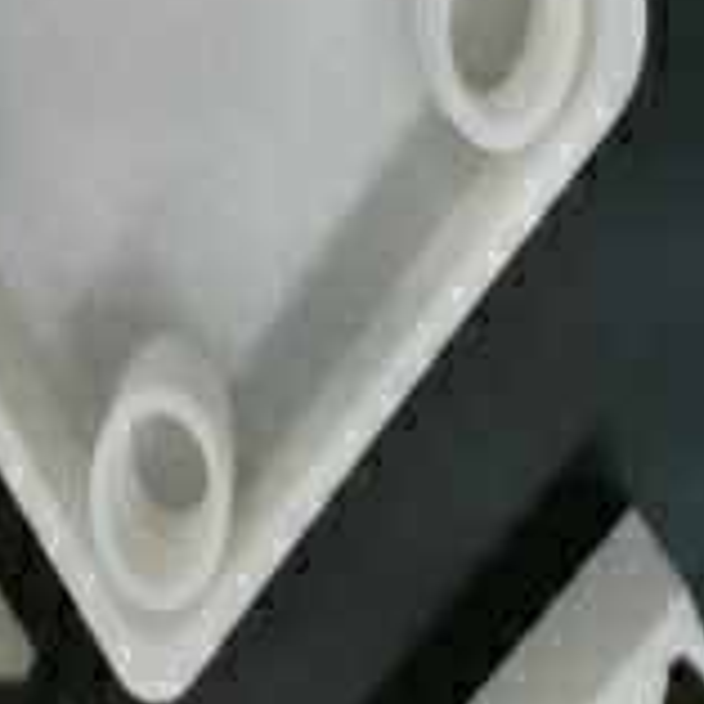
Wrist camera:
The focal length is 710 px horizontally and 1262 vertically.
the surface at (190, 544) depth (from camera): 7.2 inches.
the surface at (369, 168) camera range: 7.3 inches.
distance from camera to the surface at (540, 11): 6.8 inches.
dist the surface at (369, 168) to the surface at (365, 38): 0.7 inches.
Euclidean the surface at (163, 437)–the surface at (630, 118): 5.3 inches.
